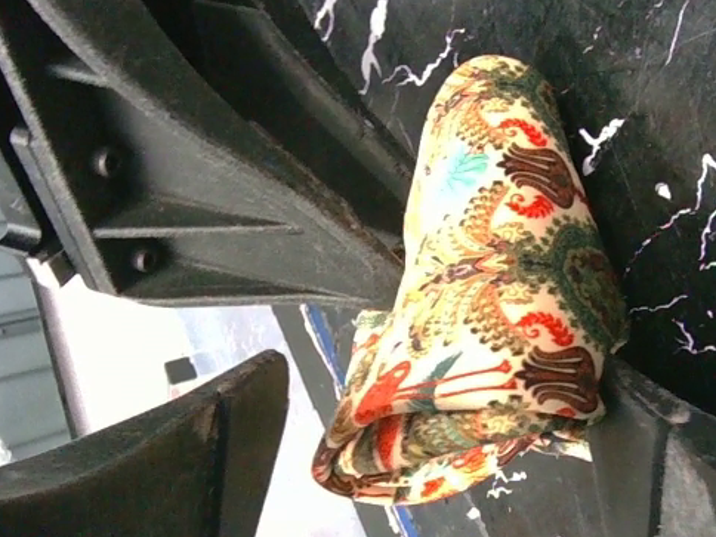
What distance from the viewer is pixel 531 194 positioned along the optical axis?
119 mm

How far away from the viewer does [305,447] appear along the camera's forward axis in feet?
1.284

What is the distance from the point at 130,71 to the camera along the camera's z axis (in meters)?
0.134

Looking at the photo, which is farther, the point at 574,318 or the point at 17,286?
the point at 17,286

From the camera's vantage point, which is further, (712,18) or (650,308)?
(650,308)

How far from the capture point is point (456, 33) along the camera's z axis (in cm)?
17.1

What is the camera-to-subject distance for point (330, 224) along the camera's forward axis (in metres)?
0.154

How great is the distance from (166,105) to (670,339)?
11.4cm

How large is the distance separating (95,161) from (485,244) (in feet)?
0.310

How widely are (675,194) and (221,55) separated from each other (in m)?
0.116

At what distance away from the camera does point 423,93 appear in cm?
19.2

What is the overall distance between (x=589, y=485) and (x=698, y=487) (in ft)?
0.298

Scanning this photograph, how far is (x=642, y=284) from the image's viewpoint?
128 millimetres

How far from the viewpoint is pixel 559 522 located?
17.3 centimetres

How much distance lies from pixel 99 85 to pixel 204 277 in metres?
0.057

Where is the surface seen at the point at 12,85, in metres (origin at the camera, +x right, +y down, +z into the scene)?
(-0.068, -0.036, 0.142)

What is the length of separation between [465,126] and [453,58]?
0.053 meters

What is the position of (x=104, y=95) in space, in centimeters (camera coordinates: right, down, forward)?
(-5.4, -3.8, 15.3)

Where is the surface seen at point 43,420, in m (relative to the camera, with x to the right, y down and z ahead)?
(-0.970, 0.482, 2.175)

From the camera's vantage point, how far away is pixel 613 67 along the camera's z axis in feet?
0.407

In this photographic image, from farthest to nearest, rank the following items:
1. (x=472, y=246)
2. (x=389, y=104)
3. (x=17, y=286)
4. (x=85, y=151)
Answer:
1. (x=17, y=286)
2. (x=389, y=104)
3. (x=85, y=151)
4. (x=472, y=246)

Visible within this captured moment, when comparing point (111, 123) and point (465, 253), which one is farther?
point (111, 123)

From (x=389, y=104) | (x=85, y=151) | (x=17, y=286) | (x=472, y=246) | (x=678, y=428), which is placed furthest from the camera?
(x=17, y=286)
